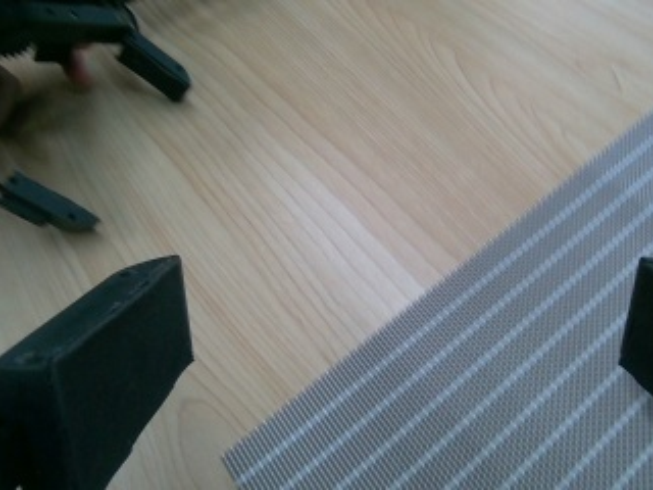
How much distance separates the camera from the point at (409,286)?
Answer:
roughly 0.201m
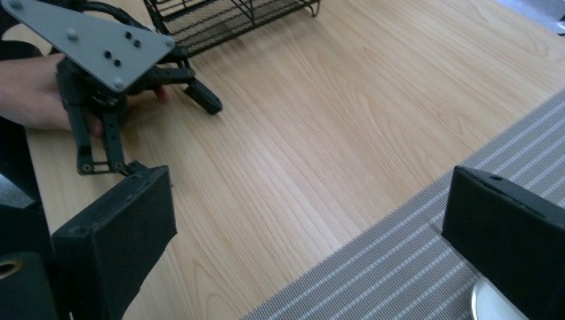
How much distance separates the camera from the point at (233,28)?
Answer:
roughly 0.383m
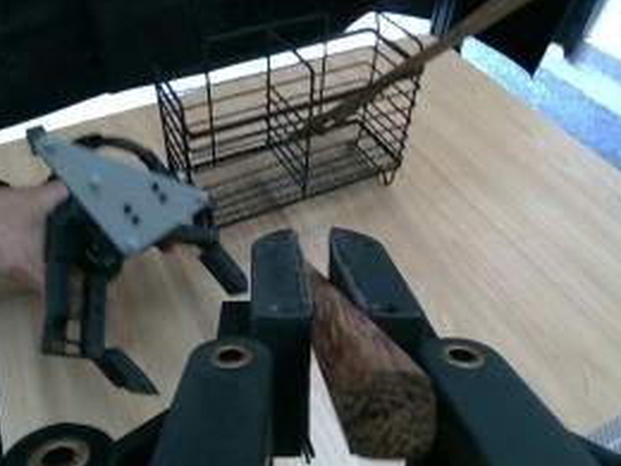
How much distance separates the camera from the point at (505,283)?
Answer:
roughly 0.443m
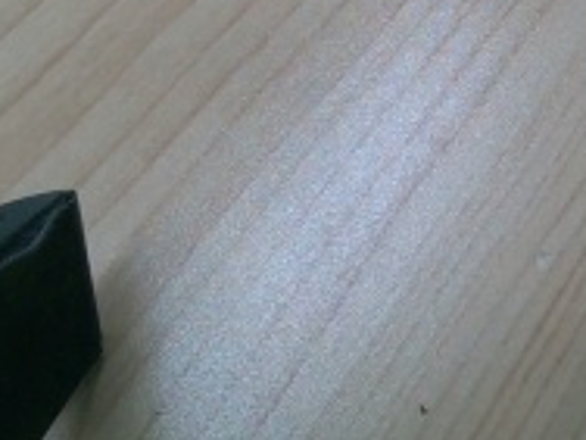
How much distance separates the camera from the point at (478,338)?
Answer:
roughly 0.094m
